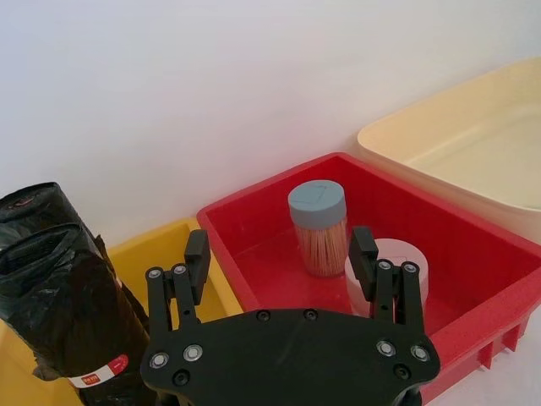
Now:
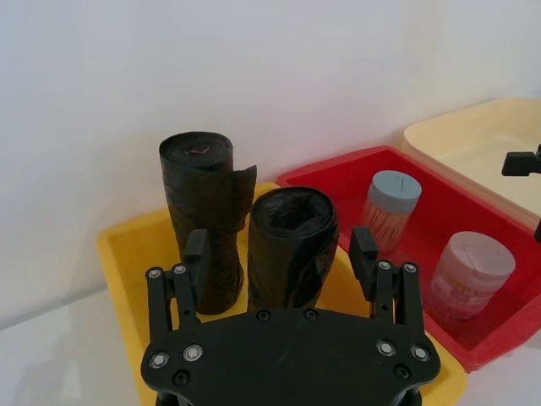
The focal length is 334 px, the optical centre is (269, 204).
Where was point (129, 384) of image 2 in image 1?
out of view
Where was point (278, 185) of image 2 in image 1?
[197, 220]
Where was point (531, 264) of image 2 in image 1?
[492, 265]
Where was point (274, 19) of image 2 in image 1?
[123, 59]
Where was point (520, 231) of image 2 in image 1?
[469, 224]
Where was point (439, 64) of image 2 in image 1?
[378, 52]
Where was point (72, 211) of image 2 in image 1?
out of view
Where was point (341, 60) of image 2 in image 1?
[232, 78]
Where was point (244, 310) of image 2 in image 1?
hidden
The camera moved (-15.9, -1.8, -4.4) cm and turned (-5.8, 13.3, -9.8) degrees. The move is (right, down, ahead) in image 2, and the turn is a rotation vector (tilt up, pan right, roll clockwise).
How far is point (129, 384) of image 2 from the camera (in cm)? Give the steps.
Same point in image 1: out of view, so can't triangulate
Estimated depth ≈ 26.0 cm
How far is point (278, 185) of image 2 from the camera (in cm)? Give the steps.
Same point in image 1: (197, 220)
Lens distortion: small
Corrected for the turn = (197, 220) rotated by (5.8, -13.3, 9.8) degrees = (111, 165)
Disparity in x = 111 − 278 = -167 px
Pixels from centre = 111 − 269 = -158 px
Depth = (focal length × move right − pixels from centre × move ahead) / disparity = (334 × (-15.9) − (-158) × (-4.4)) / (-167) = (-5310.6 − 695.2) / (-167) = -6005.8 / (-167) = 36.0 cm
